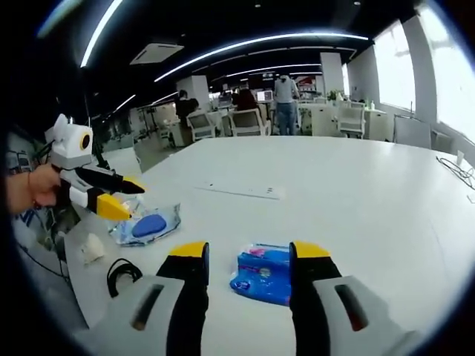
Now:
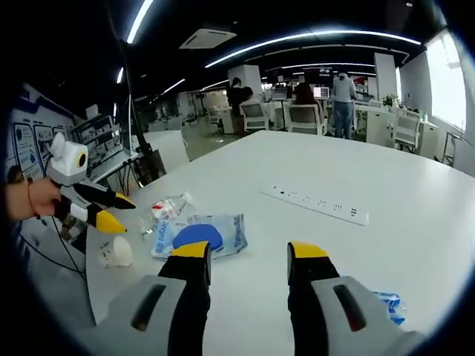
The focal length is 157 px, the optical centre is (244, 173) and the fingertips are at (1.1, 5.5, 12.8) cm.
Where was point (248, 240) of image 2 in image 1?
[181, 218]
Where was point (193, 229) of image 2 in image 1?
[146, 220]
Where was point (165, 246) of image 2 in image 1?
[126, 235]
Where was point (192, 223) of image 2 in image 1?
[144, 215]
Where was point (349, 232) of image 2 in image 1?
[274, 210]
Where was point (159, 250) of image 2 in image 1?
[123, 239]
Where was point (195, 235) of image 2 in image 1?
[148, 224]
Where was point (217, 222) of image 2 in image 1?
[162, 212]
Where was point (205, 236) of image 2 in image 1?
[155, 222]
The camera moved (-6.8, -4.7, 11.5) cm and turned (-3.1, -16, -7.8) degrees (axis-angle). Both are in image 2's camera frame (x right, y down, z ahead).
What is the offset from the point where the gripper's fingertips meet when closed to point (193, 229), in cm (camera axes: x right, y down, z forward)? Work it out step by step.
Match in image 1: (146, 220)
Lens distortion: large, but it has little effect on this depth
With the camera's turn undone = (146, 220) rotated by (3.1, 16, 7.8) degrees = (196, 197)
Parallax in y = 197 − 229 = -32 px
Pixels from centre = 197 − 173 = 24 px
Depth = (focal length × move down − pixels from centre × move ahead) / parallax = (157 × (-4.7) − 24 × 11.5) / (-32) = (-737.9 − 276) / (-32) = -1013.9 / (-32) = 31.7 cm
Right of the camera ≈ -11.4 cm
Down from the camera ≈ 12.4 cm
Offset = (right, down, depth) − fingertips = (-11.4, 12.4, 31.7) − (1.1, 5.5, 12.8) = (-12.5, 6.9, 18.9) cm
Between the fingers? no
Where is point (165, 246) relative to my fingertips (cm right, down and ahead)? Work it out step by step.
Match in image 1: (126, 235)
Lens distortion: large, but it has little effect on this depth
With the camera's turn undone = (126, 235) rotated by (3.1, 16, 7.8) degrees = (180, 206)
Parallax in y = 206 − 246 = -40 px
Pixels from centre = 206 − 173 = 33 px
Depth = (focal length × move down − pixels from centre × move ahead) / parallax = (157 × (-4.7) − 33 × 11.5) / (-40) = (-737.9 − 379.5) / (-40) = -1117.4 / (-40) = 27.9 cm
Right of the camera ≈ -17.0 cm
Down from the camera ≈ 15.7 cm
Offset = (right, down, depth) − fingertips = (-17.0, 15.7, 27.9) − (1.1, 5.5, 12.8) = (-18.1, 10.2, 15.1) cm
Between the fingers? no
